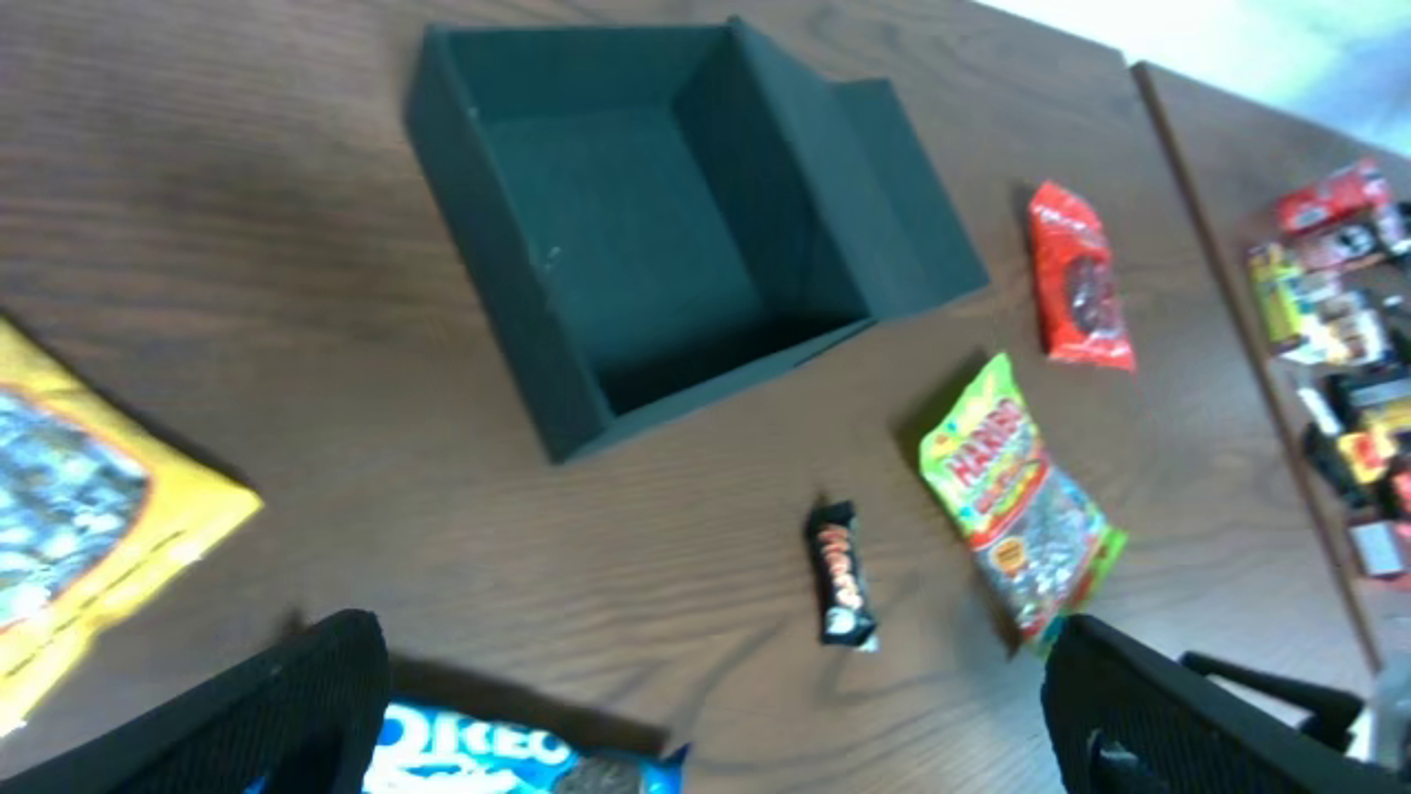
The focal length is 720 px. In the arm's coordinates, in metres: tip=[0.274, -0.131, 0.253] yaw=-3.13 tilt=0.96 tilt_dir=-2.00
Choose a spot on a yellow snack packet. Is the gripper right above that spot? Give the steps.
Yellow snack packet: pixel (115, 508)
Spot straight below the gripper: (390, 667)
Offset right in the picture ~ -0.104 m
Offset up in the picture ~ 0.051 m
Picture right, in the arm's axes = (cos(yaw), sin(yaw)) = (cos(-3.13), sin(-3.13)) = (-1.000, -0.012)
Picture up, in the arm's axes = (-sin(yaw), cos(yaw)) = (0.012, -1.000)
Move = offset right * picture right + offset up * picture up = -0.104 * (-1.000, -0.012) + 0.051 * (0.012, -1.000) = (0.105, -0.050) m
Goal = tip + move = (0.274, -0.131) + (0.105, -0.050) = (0.379, -0.181) m
Distance to move = sqrt(0.105**2 + (-0.050)**2) = 0.116 m
Lined up (within 0.02 m)? 0.116 >= 0.02, so no
